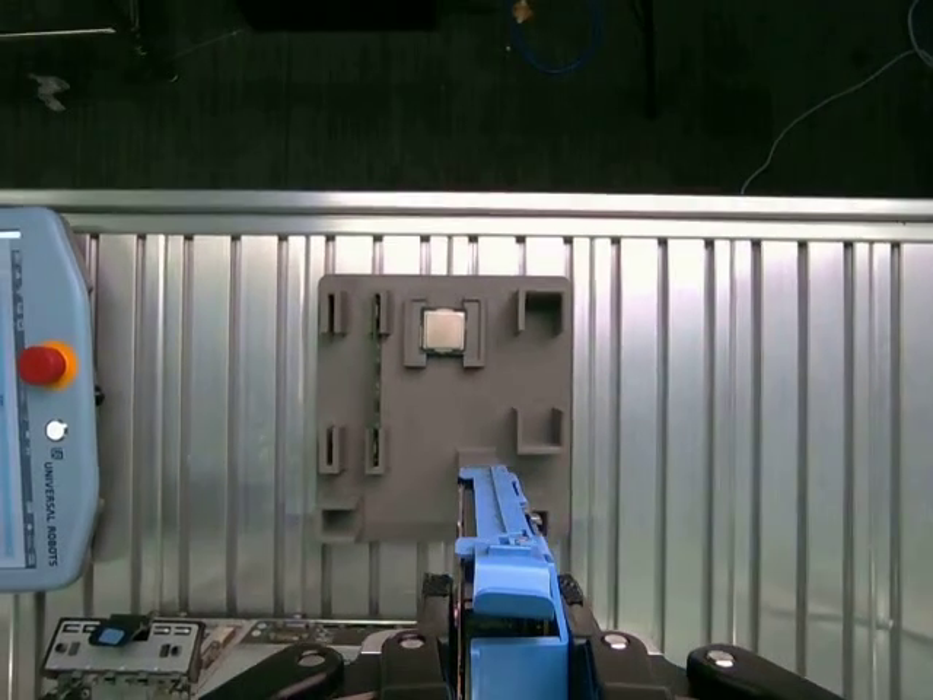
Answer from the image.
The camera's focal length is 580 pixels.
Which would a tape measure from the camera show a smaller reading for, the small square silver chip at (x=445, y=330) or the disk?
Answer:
the disk
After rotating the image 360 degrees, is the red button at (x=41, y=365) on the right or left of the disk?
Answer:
left
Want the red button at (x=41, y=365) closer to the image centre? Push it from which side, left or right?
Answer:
left
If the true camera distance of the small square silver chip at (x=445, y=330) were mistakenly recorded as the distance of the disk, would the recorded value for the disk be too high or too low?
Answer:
too high
